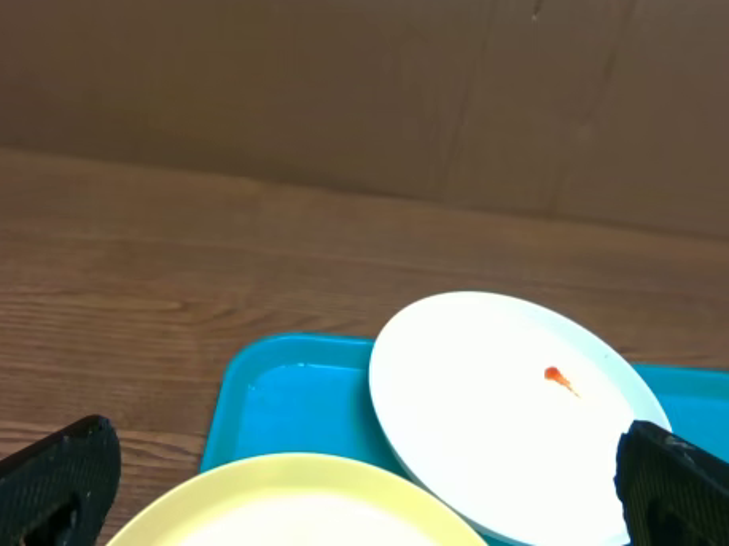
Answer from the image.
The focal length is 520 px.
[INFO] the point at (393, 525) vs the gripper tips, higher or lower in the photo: Lower
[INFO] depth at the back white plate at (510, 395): 34.5 cm
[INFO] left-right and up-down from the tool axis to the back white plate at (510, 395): Right 9.5 cm, then down 16.0 cm
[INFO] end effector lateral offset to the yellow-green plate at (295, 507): Left 3.3 cm
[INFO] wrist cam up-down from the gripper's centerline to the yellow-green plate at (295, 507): Down 13.2 cm
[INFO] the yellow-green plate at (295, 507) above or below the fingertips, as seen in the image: Below
